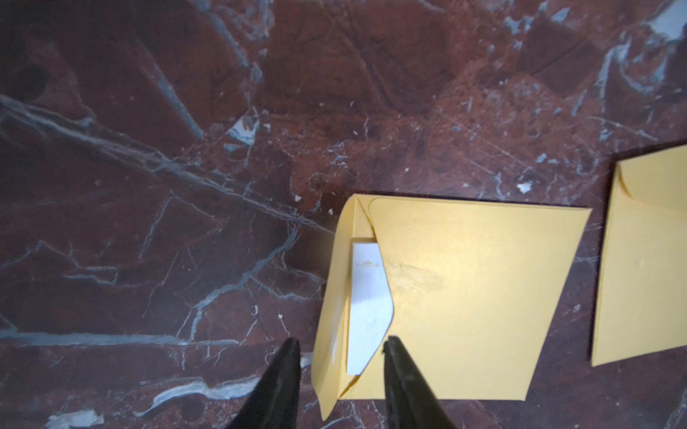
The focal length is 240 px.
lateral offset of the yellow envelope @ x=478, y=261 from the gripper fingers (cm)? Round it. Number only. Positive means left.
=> -7
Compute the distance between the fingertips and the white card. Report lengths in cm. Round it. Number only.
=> 3
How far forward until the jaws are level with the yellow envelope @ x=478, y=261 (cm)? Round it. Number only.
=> 3
